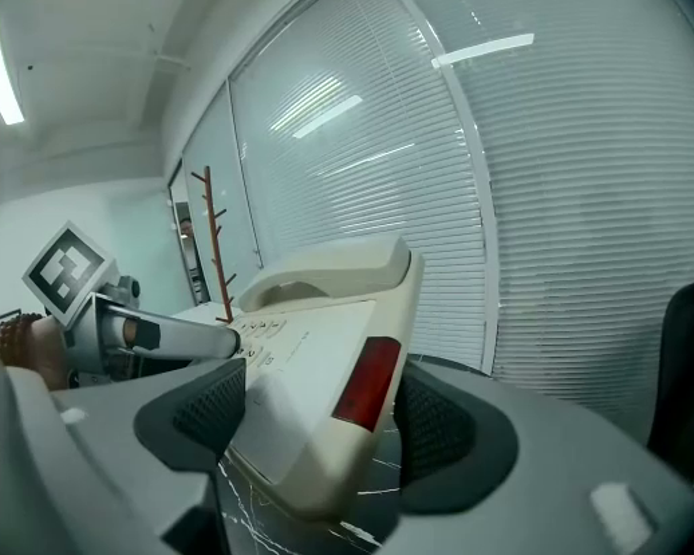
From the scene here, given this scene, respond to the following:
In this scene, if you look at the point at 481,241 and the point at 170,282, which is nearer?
the point at 481,241

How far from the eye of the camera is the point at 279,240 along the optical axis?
1182mm

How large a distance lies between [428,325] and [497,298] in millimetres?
292

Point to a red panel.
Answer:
[366,382]

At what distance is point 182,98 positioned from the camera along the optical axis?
1427 mm

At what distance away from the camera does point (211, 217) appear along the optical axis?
109.6cm

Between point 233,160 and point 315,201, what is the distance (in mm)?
868

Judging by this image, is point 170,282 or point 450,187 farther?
point 170,282

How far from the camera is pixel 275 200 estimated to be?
1.107 metres

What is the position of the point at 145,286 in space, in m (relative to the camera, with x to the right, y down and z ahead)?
(-2.975, 0.172, 2.167)

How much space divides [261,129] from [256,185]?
36.5cm

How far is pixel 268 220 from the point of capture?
3.898 ft

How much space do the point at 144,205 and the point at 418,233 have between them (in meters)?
3.749

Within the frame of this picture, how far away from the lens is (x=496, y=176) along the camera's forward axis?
21.57 inches

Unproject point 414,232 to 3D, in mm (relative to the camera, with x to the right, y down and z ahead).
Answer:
(265, -172, 766)

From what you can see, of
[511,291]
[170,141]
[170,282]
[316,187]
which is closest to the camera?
[511,291]

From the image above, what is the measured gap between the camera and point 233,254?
1531 mm

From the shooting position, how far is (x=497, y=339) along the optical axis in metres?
0.688
